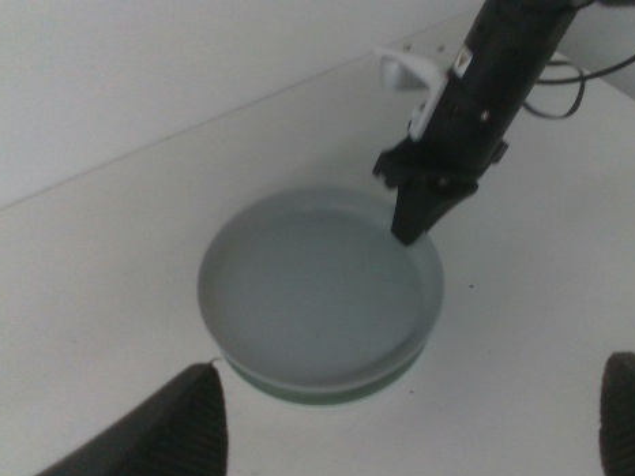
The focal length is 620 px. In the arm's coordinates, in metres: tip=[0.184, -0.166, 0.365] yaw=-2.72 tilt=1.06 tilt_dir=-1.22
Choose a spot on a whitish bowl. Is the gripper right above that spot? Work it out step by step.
Whitish bowl: at (312, 295)
Where the gripper would land: below the image
Error right in the image ≈ -0.033 m
Error up in the image ≈ 0.244 m
Image right, in the arm's axes = (cos(yaw), sin(yaw)) = (cos(-2.72), sin(-2.72)) = (-0.912, -0.409)
Image up, in the arm's axes = (-sin(yaw), cos(yaw)) = (0.409, -0.912)
Move = error right × image right + error up × image up = -0.033 × (-0.912, -0.409) + 0.244 × (0.409, -0.912) = (0.130, -0.209) m
New position = tip + move = (0.184, -0.166) + (0.130, -0.209) = (0.314, -0.375) m
Distance to move = √(0.130² + (-0.209)²) = 0.246 m
Lined up (within 0.02 m)? 0.246 ≥ 0.02, so no
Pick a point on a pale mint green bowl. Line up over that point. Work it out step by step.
Pale mint green bowl: at (324, 393)
Where the gripper would land: below the image
Error right in the image ≈ -0.018 m
Error up in the image ≈ 0.164 m
Image right, in the arm's axes = (cos(yaw), sin(yaw)) = (cos(-2.72), sin(-2.72)) = (-0.912, -0.409)
Image up, in the arm's axes = (-sin(yaw), cos(yaw)) = (0.409, -0.912)
Move = error right × image right + error up × image up = -0.018 × (-0.912, -0.409) + 0.164 × (0.409, -0.912) = (0.083, -0.142) m
New position = tip + move = (0.184, -0.166) + (0.083, -0.142) = (0.267, -0.308) m
Distance to move = √(0.083² + (-0.142)²) = 0.164 m
Lined up to begin with (within 0.02 m)? 0.164 ≥ 0.02, so no
